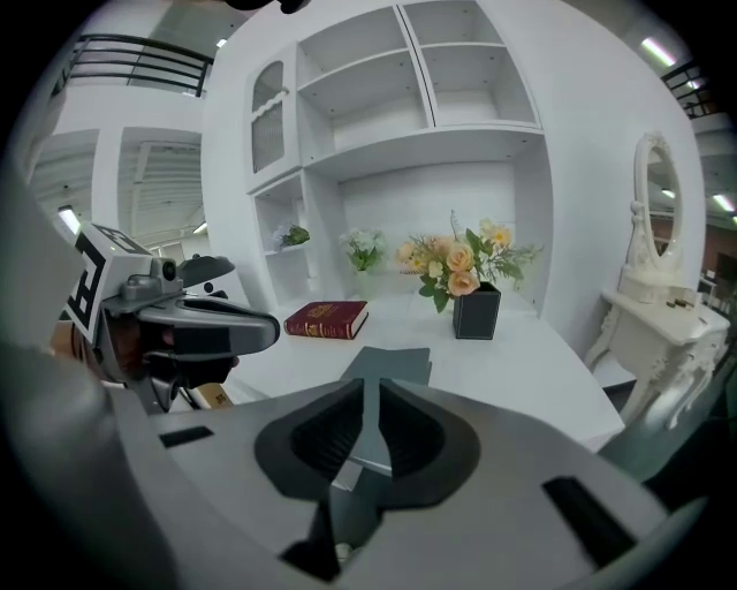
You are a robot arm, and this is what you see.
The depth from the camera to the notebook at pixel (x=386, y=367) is 322 mm.
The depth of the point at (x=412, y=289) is 733 mm.
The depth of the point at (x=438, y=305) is 343 mm.
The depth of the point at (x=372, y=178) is 629 mm.
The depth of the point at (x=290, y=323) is 478 mm.
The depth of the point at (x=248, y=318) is 115 mm.
